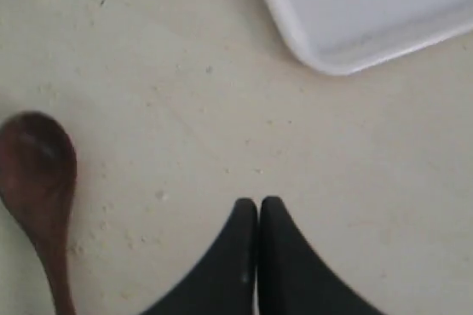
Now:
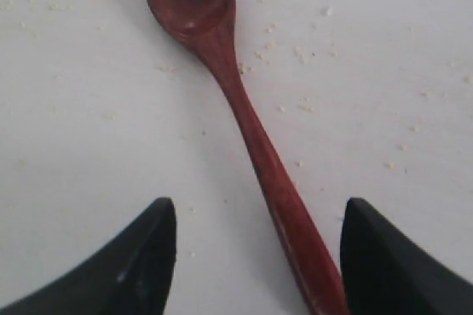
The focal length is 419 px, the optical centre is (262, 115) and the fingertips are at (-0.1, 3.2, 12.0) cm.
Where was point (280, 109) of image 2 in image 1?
[103, 293]
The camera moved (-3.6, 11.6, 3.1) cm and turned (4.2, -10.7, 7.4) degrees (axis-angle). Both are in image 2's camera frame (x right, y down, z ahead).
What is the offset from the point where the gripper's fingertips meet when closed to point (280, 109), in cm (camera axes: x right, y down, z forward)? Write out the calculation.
Same point in image 1: (103, 293)
Lens distortion: small
With the camera's turn undone = (103, 293) rotated by (-4.2, 10.7, -7.4) degrees = (209, 335)
Shift in y = 335 − 109 = 226 px
Pixels from centre = 335 − 115 = 220 px
Depth = (focal length × move down − pixels from centre × move ahead) / shift = (419 × 11.6 − 220 × 3.1) / 226 = (4860.4 − 682) / 226 = 4178.4 / 226 = 18.5 cm
Right of the camera = (x − centre x) × depth / focal length = (280 − 262) × 18.5 / 419 = 0.8 cm
Down from the camera = (y − centre y) × depth / focal length = (109 − 115) × 18.5 / 419 = -0.3 cm
From the fingertips = (right, down, depth) − fingertips = (0.8, -0.3, 18.5) − (-0.1, 3.2, 12.0) = (0.9, -3.5, 6.5) cm
If I closed now, would that point be between the fingertips? no
